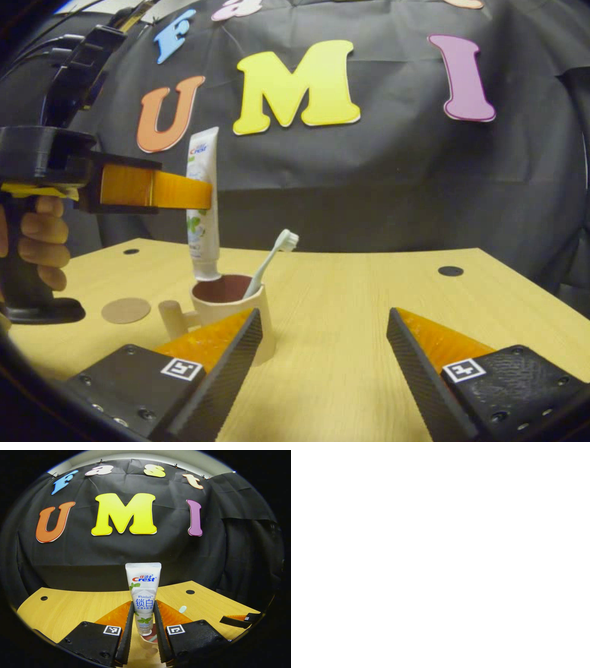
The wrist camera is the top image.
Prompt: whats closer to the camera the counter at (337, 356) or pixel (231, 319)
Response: Pixel (231, 319)

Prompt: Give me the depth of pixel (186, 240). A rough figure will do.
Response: 29 inches

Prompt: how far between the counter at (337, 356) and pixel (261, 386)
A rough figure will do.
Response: 4 inches

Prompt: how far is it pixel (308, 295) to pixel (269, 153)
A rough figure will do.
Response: 16 inches

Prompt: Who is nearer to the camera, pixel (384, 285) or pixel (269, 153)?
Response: Pixel (384, 285)

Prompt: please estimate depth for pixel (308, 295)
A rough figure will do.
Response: 15 inches

